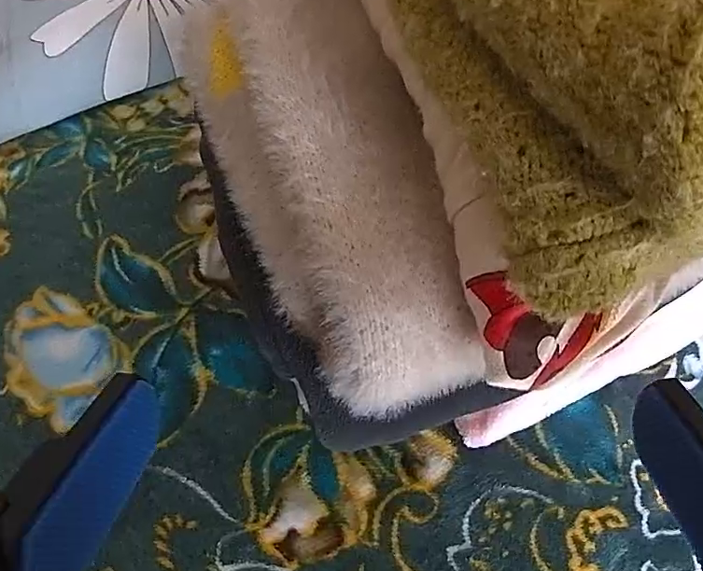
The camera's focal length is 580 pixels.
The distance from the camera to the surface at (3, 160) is 327 mm.
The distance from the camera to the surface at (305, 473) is 263 mm.
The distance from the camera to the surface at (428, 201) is 163 mm.
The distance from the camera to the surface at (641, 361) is 304 mm.
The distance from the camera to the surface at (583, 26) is 81 mm.
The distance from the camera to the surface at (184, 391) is 275 mm.
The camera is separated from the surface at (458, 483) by 269 mm.
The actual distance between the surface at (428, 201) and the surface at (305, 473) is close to 158 mm.
